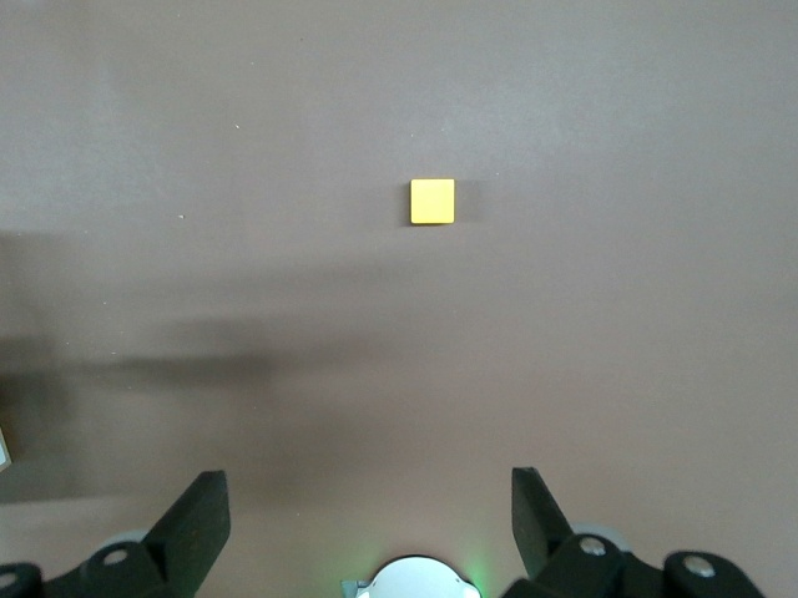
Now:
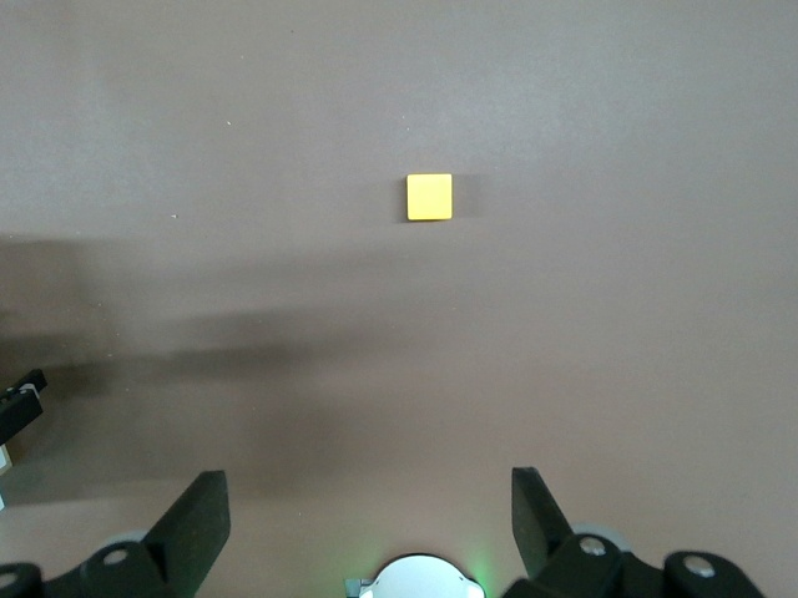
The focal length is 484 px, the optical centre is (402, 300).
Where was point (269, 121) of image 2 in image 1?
[277, 125]
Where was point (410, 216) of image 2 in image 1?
[414, 220]
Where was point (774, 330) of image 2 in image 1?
[766, 337]
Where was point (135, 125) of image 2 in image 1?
[145, 127]
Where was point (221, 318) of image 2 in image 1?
[225, 318]
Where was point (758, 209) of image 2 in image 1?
[750, 219]
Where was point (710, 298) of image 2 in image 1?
[703, 304]
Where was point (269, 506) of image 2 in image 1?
[268, 507]
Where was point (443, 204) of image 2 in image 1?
[445, 209]
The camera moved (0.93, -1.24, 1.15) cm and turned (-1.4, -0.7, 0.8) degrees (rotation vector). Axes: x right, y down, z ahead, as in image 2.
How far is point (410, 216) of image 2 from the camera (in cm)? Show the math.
Match in image 1: (414, 220)
Lens distortion: small
Corrected for the turn = (414, 220) rotated by (1.4, 0.7, -0.8) degrees = (419, 208)
Parallax in x = 419 - 410 = 9 px, too small to triangulate
Depth ≈ 54.8 cm
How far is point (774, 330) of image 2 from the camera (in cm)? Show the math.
Match in image 1: (766, 337)
Lens distortion: small
Corrected for the turn = (766, 337) rotated by (1.4, 0.7, -0.8) degrees = (775, 320)
Parallax in y = 320 - 330 = -10 px
Pixels from centre = 320 - 300 = 20 px
Depth = (focal length × move down - pixels from centre × move ahead) / parallax = (484 × (-1.24) - 20 × 1.15) / (-10) = (-600.16 - 23) / (-10) = -623.16 / (-10) = 62.3 cm
